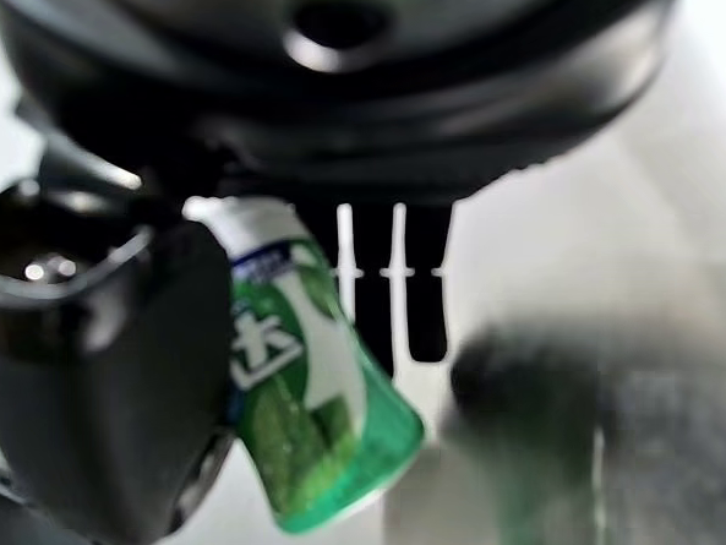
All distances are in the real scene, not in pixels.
The Euclidean distance from the point at column 96, row 527 to the point at column 169, row 402 measures 2.5 cm.
The depth at the point at column 580, row 206 is 14.1 cm.
Along the camera's viewing axis, the point at column 96, row 527 is 6.1 cm out.
In camera coordinates, the point at column 169, row 402 has a depth of 6.2 cm.
The estimated depth of the point at column 371, row 475 from the camera is 9.3 cm.
The segment joining the point at column 371, row 475 and the point at column 580, row 206 has a length of 12.1 cm.
From where the picture was taken, the point at column 413, row 494 is about 14.2 cm away.
Between the point at column 235, row 250 and the point at column 618, row 534, the one more in the foreground is the point at column 235, row 250.
